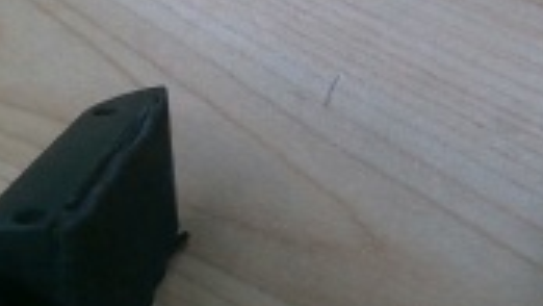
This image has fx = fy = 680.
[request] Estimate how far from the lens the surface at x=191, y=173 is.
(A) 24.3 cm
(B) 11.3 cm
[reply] B
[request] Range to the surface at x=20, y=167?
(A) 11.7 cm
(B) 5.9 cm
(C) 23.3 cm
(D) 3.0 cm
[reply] A
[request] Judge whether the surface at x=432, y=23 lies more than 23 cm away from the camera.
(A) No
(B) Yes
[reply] A
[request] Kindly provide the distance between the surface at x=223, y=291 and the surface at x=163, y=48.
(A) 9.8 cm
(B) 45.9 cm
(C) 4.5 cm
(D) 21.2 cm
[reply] C
